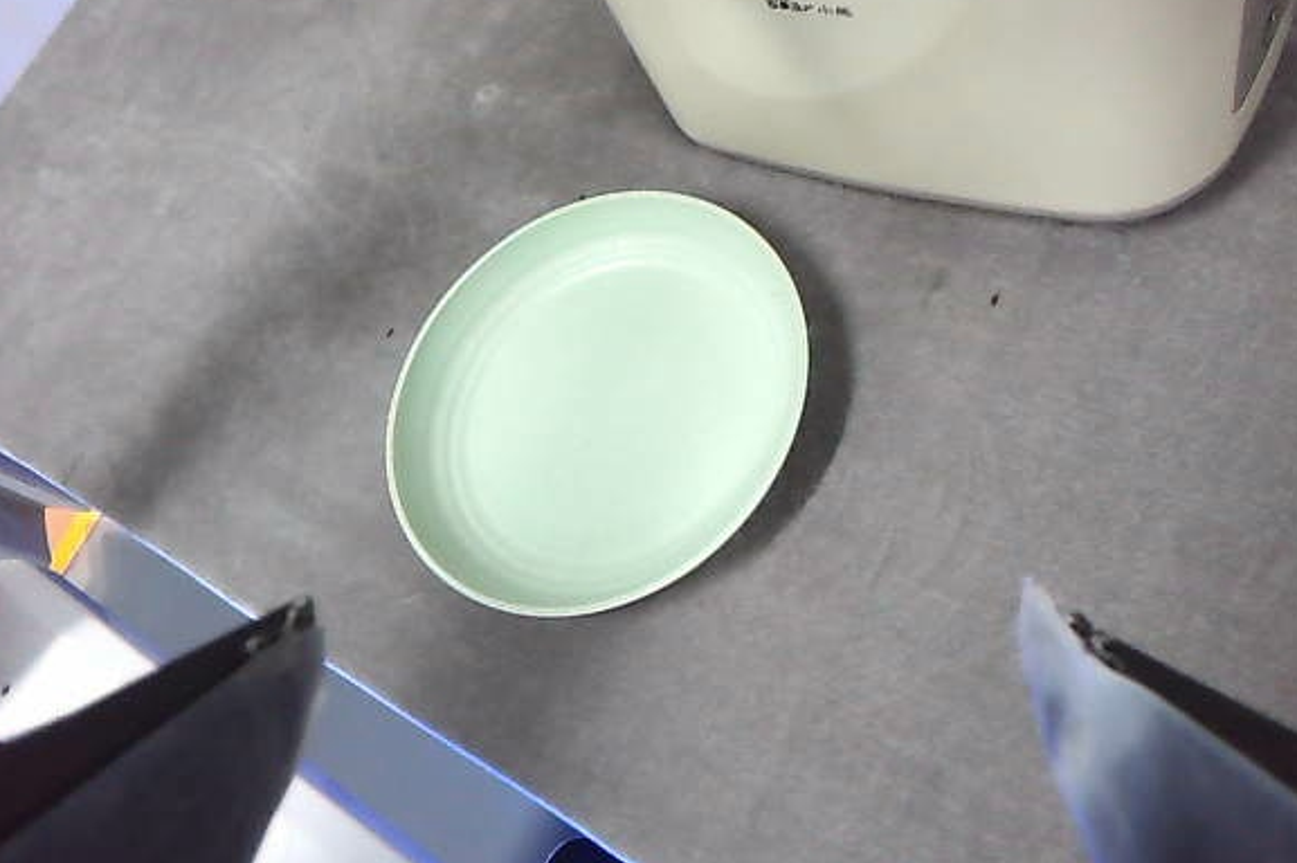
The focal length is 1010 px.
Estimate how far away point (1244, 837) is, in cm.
9.2
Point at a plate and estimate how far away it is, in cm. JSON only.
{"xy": [596, 410], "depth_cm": 44.9}
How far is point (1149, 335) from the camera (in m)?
0.38
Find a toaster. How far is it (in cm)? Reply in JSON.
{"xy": [1030, 52], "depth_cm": 31.4}
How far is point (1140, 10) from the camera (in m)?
0.29
